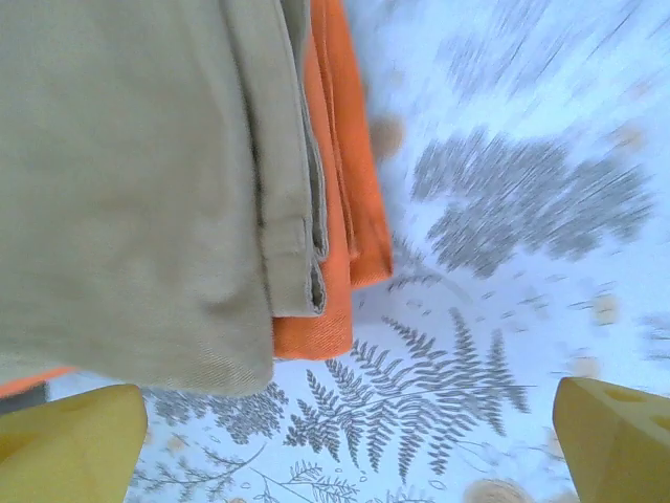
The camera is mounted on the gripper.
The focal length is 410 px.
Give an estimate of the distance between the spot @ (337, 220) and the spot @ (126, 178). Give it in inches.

about 5.0 in

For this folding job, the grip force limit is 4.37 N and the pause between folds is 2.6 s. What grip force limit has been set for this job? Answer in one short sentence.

The grip force limit is 4.37 N.

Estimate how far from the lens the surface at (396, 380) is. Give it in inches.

about 10.1 in

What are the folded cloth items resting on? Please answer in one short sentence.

They are resting on a pale surface printed with plant designs.

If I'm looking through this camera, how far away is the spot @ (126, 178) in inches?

about 9.2 in

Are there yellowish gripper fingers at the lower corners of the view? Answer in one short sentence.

Yes, a yellowish finger shows at each lower corner.

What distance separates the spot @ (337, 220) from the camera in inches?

about 8.0 in

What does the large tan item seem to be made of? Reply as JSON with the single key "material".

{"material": "fabric"}

